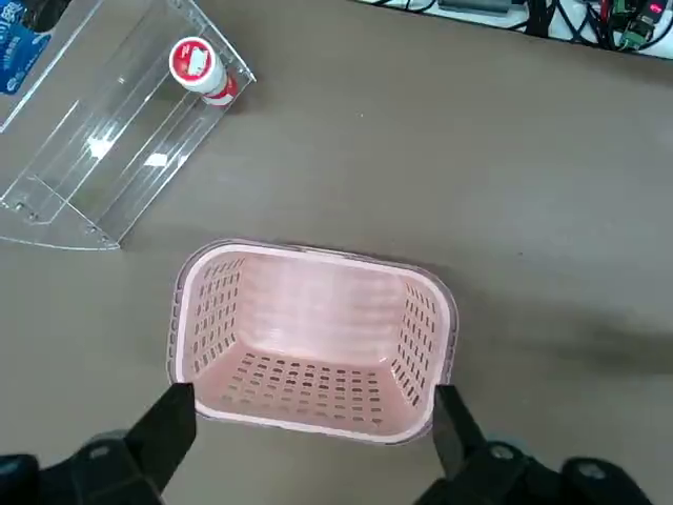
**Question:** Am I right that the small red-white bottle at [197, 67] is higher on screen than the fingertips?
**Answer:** Yes.

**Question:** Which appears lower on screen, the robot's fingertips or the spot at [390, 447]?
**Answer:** The spot at [390, 447].

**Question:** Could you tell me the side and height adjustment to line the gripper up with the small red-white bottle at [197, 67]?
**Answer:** Left by 15.5 cm; up by 22.4 cm.

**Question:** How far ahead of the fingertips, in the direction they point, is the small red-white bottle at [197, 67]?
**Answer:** 32.4 cm.

